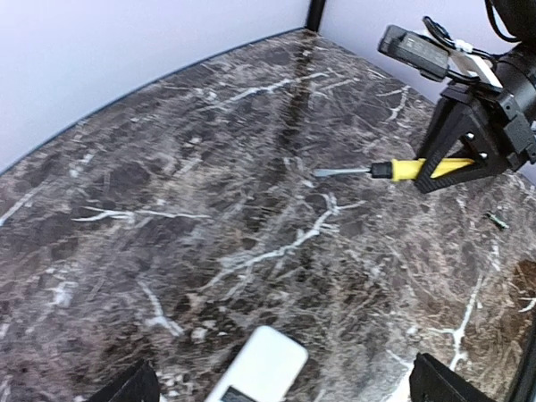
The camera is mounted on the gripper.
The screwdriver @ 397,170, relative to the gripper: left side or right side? Right
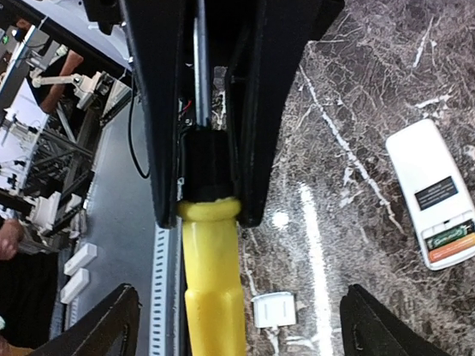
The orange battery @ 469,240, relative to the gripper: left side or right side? Right
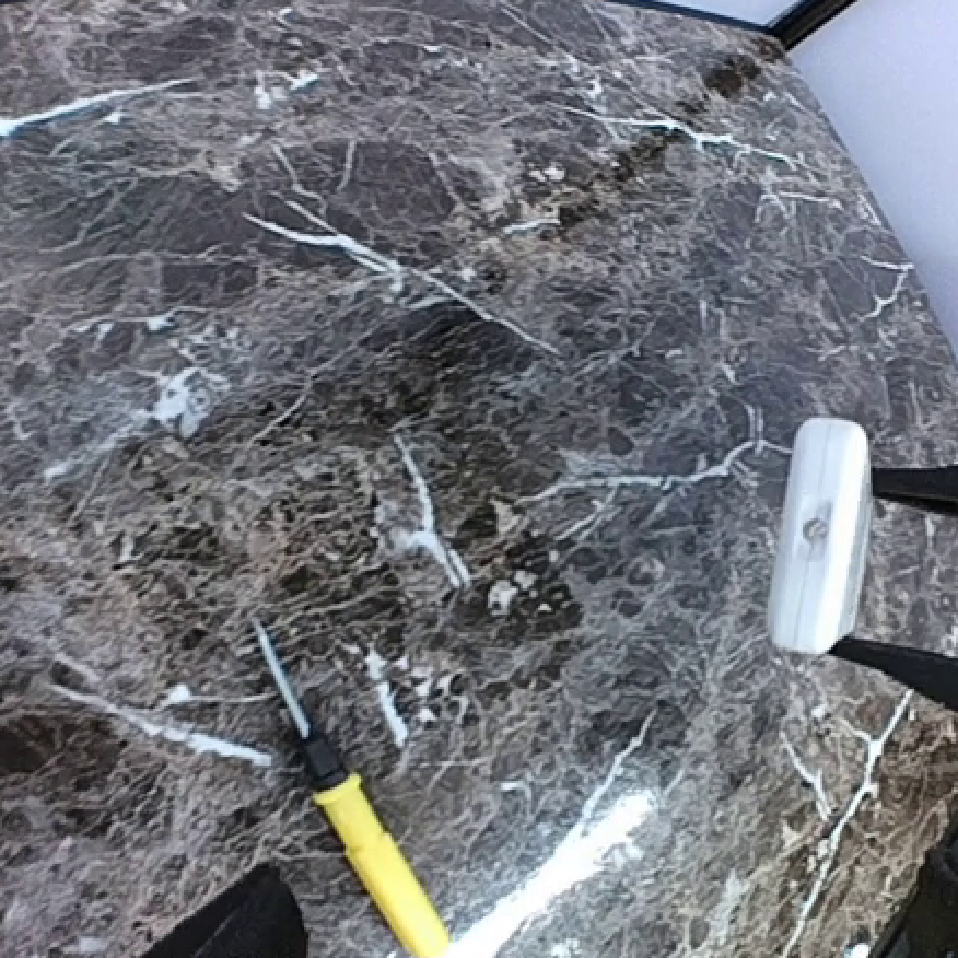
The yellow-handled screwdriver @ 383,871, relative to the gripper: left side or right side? Left
